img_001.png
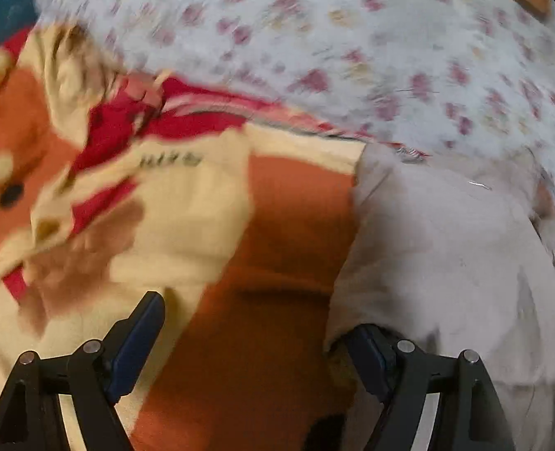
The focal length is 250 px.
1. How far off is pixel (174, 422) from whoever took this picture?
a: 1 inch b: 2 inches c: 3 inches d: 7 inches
c
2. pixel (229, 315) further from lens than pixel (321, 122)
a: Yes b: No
b
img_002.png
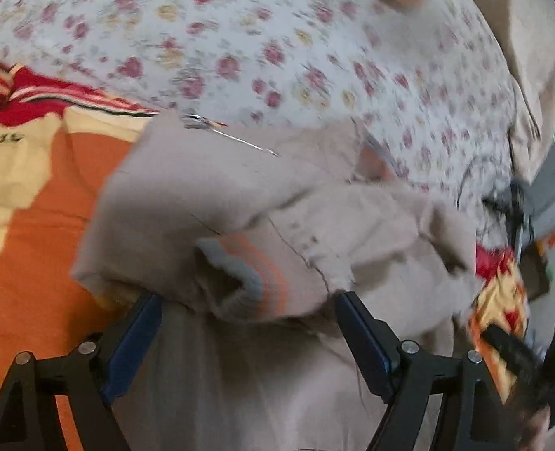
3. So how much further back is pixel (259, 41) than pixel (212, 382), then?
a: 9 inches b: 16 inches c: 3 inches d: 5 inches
d
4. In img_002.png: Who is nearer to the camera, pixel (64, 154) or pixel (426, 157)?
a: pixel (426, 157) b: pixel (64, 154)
b
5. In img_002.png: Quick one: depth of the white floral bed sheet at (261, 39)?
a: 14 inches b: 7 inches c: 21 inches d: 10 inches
d
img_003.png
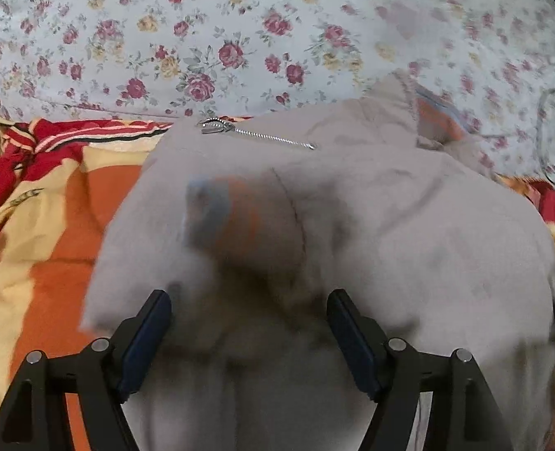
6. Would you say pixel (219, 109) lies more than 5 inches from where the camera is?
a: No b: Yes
b
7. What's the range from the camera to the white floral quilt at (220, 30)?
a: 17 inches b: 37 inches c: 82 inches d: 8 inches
d
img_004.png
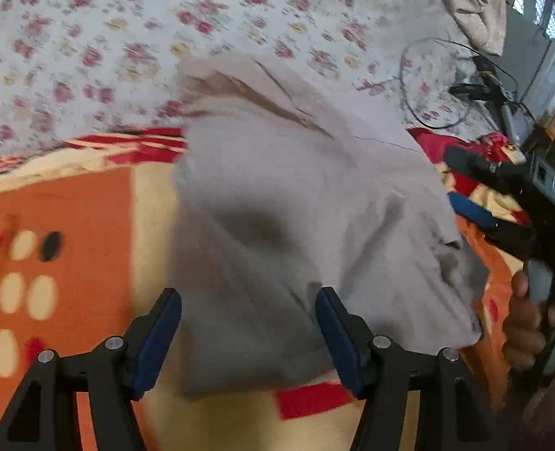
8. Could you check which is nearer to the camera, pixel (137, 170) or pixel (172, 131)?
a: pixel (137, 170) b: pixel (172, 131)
a
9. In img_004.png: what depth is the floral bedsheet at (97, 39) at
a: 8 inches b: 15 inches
a
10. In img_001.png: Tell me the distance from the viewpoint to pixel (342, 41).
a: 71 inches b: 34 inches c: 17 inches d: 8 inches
d
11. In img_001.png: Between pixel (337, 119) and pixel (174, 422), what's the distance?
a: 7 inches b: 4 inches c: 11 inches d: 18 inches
c
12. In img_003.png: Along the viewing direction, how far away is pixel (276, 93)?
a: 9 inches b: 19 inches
a
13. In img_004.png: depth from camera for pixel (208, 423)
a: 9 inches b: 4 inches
b
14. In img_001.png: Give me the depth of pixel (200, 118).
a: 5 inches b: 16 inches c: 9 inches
c
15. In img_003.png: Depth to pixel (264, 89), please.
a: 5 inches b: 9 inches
b
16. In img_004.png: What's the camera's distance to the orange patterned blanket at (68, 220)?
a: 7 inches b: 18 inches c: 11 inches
a
